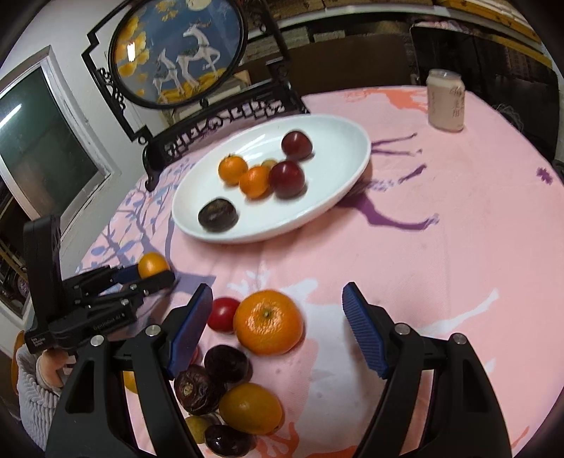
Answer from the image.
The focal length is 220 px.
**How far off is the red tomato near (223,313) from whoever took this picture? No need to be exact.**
14 cm or so.

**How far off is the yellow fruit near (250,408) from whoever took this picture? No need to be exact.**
9 cm or so.

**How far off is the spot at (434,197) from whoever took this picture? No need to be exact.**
17 cm or so.

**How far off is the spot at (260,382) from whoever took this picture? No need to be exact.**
12 cm or so.

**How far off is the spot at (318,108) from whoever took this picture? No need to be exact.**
41 cm or so.

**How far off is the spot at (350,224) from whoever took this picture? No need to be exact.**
19 cm or so.

